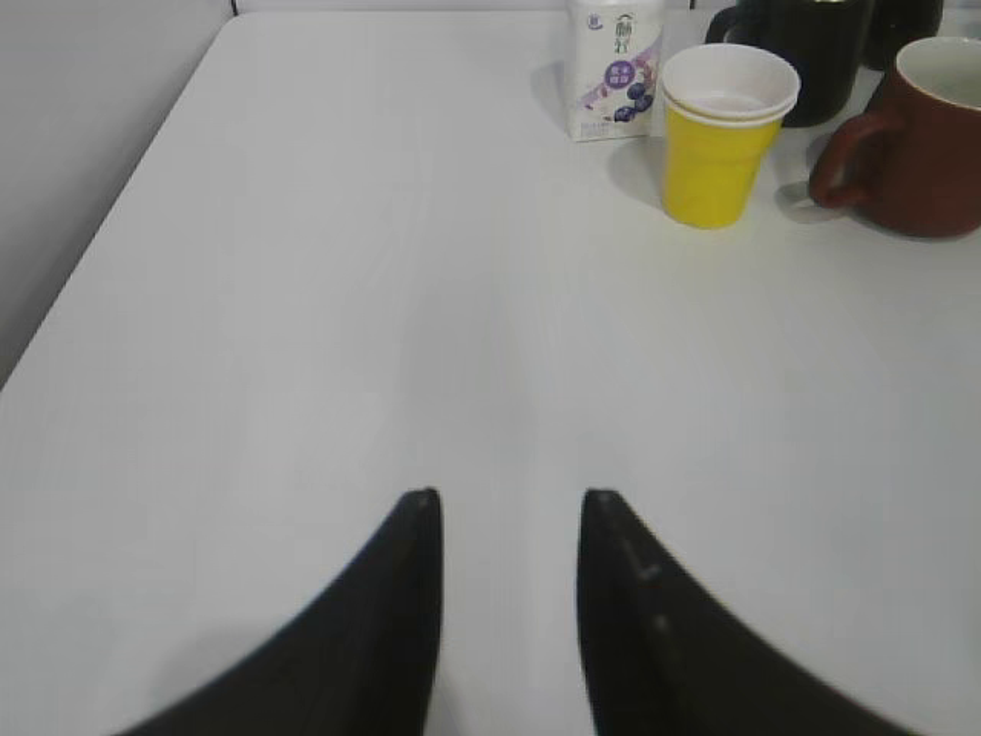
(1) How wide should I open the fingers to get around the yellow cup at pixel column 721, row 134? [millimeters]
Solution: ~58 millimeters.
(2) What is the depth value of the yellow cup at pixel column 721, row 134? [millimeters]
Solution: ~393 millimeters.
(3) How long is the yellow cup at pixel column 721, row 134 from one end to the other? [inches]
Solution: ~3.9 inches.
